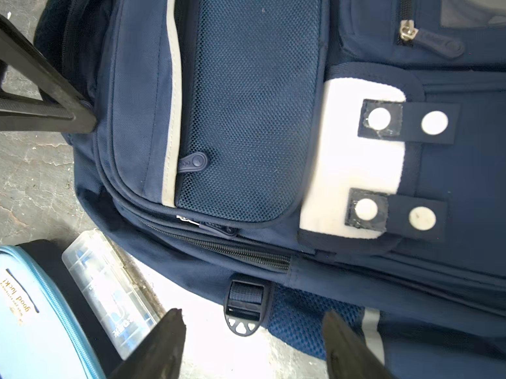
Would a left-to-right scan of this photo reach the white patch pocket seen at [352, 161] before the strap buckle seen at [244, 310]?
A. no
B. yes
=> A. no
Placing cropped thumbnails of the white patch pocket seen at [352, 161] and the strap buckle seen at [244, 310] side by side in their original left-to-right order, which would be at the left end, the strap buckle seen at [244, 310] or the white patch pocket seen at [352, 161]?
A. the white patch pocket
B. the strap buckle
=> B. the strap buckle
